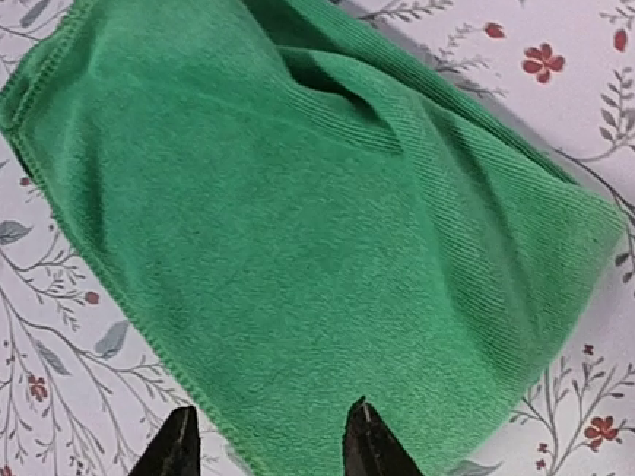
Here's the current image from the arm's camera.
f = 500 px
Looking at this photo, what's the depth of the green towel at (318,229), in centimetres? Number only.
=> 18.2
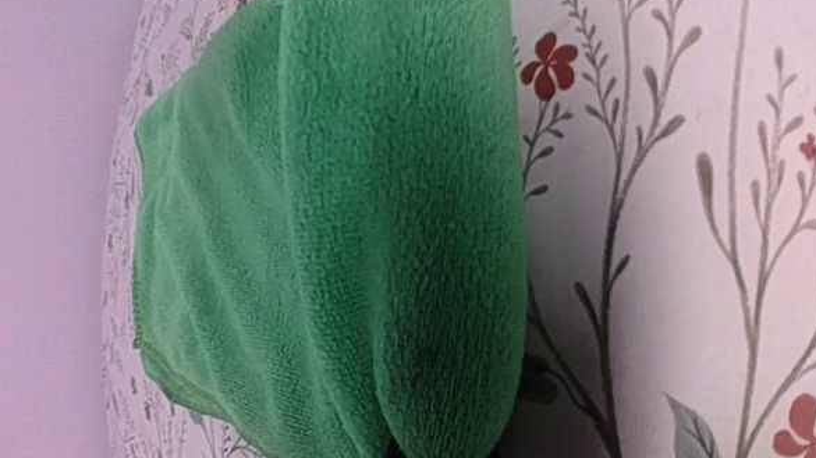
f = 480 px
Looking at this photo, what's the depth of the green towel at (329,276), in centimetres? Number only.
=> 8.3
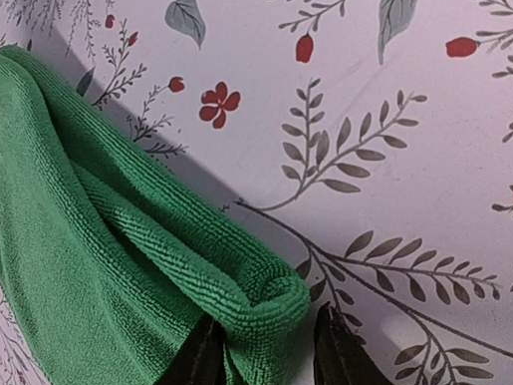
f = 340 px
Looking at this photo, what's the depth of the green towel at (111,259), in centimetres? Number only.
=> 10.2
